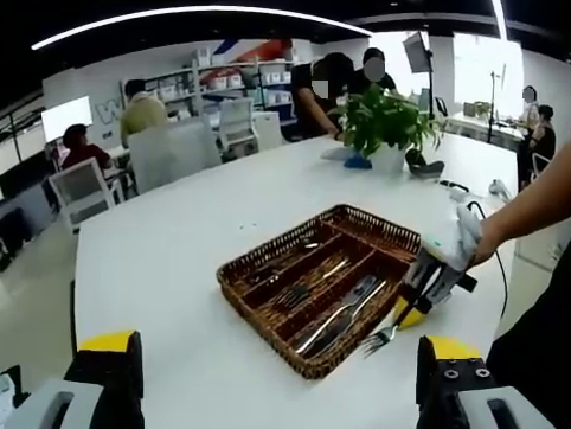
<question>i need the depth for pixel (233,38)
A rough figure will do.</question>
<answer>412 centimetres</answer>
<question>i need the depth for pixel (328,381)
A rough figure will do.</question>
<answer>28 centimetres</answer>
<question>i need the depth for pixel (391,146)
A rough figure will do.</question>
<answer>81 centimetres</answer>
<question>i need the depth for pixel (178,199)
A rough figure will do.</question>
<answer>85 centimetres</answer>
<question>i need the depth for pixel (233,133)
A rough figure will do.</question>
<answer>269 centimetres</answer>
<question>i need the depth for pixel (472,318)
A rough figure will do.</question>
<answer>32 centimetres</answer>
